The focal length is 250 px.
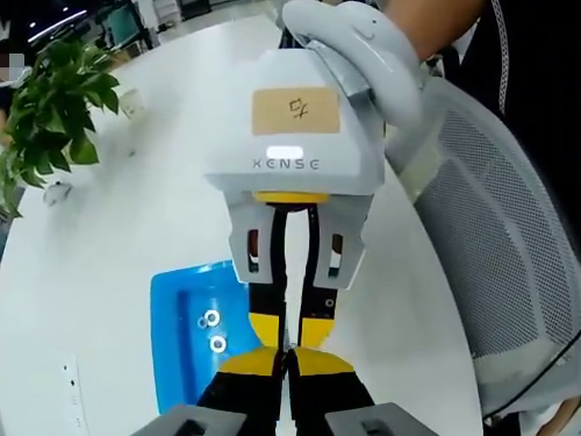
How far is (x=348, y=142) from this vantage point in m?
0.065

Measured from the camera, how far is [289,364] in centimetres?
10.7

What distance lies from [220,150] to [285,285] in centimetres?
10.9

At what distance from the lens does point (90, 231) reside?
36.3 cm

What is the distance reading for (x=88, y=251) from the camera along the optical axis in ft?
1.114

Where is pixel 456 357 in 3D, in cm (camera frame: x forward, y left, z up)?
(20.9, -20.1, -16.1)

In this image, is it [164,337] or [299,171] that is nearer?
[299,171]

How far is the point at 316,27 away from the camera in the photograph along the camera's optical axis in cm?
6.1

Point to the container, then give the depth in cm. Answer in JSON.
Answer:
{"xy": [180, 342], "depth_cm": 24.6}

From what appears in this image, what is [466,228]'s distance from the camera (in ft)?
0.962

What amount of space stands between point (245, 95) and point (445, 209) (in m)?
0.380

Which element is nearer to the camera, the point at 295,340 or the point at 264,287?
the point at 264,287

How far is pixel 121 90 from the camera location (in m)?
0.748

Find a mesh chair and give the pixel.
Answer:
(488,249)

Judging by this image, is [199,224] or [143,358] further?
[199,224]

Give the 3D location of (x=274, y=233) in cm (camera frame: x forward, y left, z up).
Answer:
(14.7, 0.9, -0.9)

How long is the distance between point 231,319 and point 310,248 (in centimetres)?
17.0

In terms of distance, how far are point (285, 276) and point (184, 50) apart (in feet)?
3.902

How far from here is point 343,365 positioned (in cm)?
8.2
